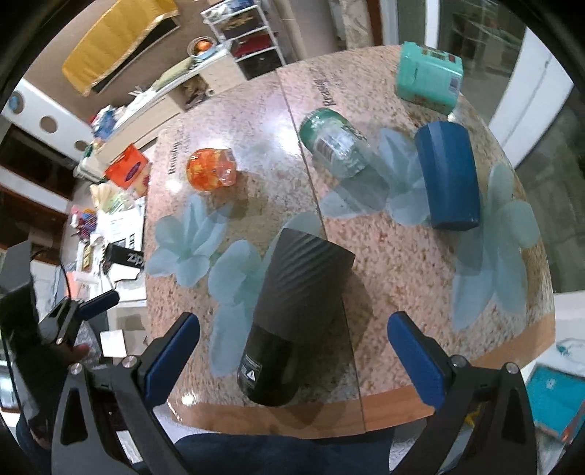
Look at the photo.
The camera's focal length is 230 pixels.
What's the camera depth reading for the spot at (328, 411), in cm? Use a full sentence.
The picture puts the spot at (328, 411) at a depth of 21.3 cm.
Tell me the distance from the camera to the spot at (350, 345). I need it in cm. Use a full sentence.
Relative to the camera, the spot at (350, 345) sits at a depth of 22.5 cm.
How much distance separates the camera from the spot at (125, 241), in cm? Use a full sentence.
From the viewpoint of this photo, the spot at (125, 241) is 72.8 cm away.
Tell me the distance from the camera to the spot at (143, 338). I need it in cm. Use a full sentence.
The spot at (143, 338) appears at a camera distance of 110.0 cm.
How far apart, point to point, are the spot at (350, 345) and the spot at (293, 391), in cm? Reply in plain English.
Straight-line distance, the spot at (350, 345) to the spot at (293, 391): 7.9 cm.
